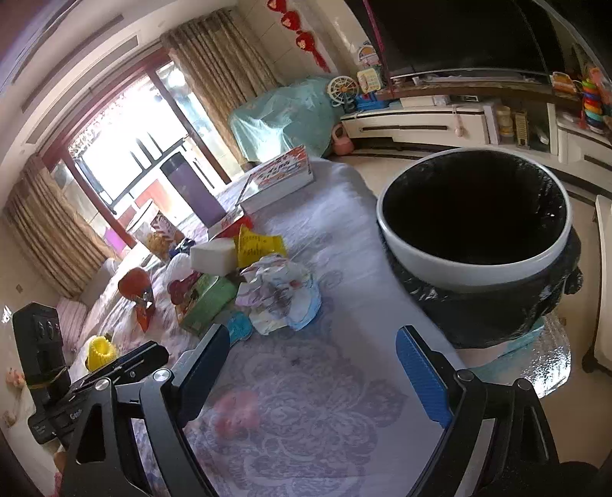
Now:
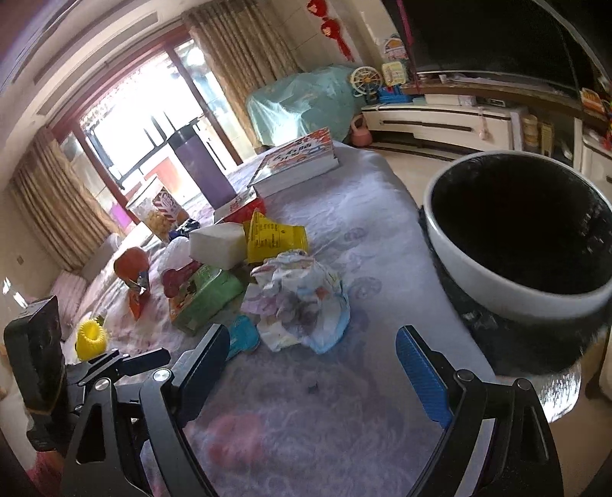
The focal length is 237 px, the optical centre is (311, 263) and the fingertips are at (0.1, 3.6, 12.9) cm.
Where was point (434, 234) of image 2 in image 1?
[384, 232]
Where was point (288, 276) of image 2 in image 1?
[266, 271]
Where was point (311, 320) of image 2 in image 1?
[286, 303]
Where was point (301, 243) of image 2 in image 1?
[281, 249]
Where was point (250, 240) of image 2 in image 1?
[239, 250]
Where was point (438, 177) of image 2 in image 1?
[392, 182]
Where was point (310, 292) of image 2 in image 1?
[284, 282]
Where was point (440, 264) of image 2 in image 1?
[392, 255]
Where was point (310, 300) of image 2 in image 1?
[283, 287]
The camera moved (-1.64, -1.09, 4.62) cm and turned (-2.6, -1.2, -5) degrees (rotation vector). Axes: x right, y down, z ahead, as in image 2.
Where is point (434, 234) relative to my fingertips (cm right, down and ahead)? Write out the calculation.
In image 1: (384, 232)
Lens distortion: too large to triangulate
Depth ≈ 14.9 cm
Right of the camera ≈ 8.6 cm
Down from the camera ≈ -2.1 cm
Offset = (right, down, depth) - fingertips = (8.6, -2.1, 14.9) - (0.1, 3.6, 12.9) = (8.5, -5.7, 2.0) cm
Would closing now pinch that exact spot? no
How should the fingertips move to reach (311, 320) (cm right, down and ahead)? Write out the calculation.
In image 1: (286, 303)
Lens distortion: small
With the camera's turn undone = (286, 303) rotated by (2.6, 1.2, 5) degrees = (288, 290)
Disparity in y = 290 - 320 = -30 px
Pixels from centre = 290 - 263 = 27 px
Depth = (focal length * move down - pixels from centre * move ahead) / disparity = (237 * (-1.09) - 27 * 4.62) / (-30) = (-258.33 - 124.74) / (-30) = -383.07 / (-30) = 12.8 cm
Right of the camera = (x - centre x) * depth / focal length = (311 - 311) * 12.8 / 237 = 0.0 cm
Down from the camera = (y - centre y) * depth / focal length = (320 - 263) * 12.8 / 237 = 3.1 cm
Offset = (right, down, depth) - fingertips = (0.0, 3.1, 12.8) - (0.1, 3.6, 12.9) = (-0.1, -0.5, -0.1) cm
Would closing now pinch that exact spot? yes
